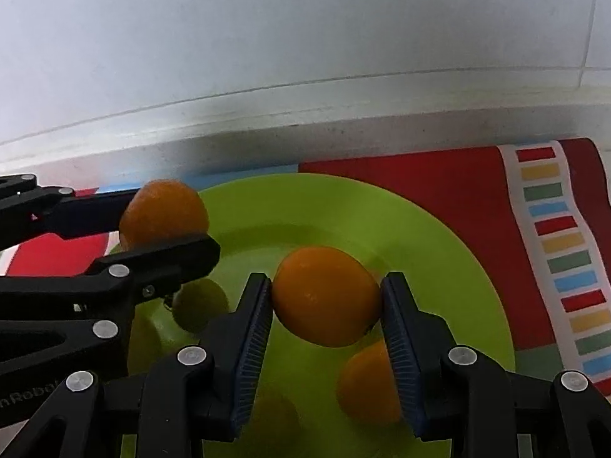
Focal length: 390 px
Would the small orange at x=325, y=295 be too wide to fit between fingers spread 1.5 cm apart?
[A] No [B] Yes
B
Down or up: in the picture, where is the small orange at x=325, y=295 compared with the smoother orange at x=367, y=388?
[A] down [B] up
B
